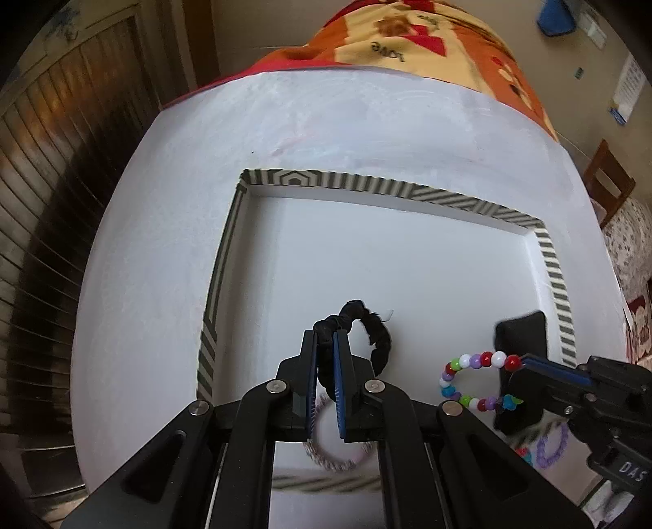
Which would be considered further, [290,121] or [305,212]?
[290,121]

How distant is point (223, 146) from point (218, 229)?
0.353ft

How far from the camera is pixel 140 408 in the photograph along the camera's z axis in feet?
0.441

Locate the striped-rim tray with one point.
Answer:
[554, 280]

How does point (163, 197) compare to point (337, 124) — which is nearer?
point (163, 197)

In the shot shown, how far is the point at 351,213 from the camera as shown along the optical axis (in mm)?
217

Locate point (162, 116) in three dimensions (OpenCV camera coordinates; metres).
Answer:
(-0.229, -0.221, 0.244)

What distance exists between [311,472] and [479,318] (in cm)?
18.6

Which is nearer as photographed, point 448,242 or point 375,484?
point 375,484

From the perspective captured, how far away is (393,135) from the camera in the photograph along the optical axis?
24.3 centimetres

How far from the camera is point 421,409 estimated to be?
0.231 feet

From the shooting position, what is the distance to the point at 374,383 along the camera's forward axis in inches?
3.17

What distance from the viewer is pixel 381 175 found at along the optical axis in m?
0.244

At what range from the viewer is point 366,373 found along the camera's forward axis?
0.091 m

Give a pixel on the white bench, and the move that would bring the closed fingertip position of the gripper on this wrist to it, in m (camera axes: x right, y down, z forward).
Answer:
(162, 243), offset (-0.146, -0.061, 0.059)

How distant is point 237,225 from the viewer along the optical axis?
18.4 cm

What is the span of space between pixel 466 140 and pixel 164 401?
0.414 m

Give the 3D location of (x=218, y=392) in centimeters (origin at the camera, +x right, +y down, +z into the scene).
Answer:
(-7.2, 8.0, 14.3)

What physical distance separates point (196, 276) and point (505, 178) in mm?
380
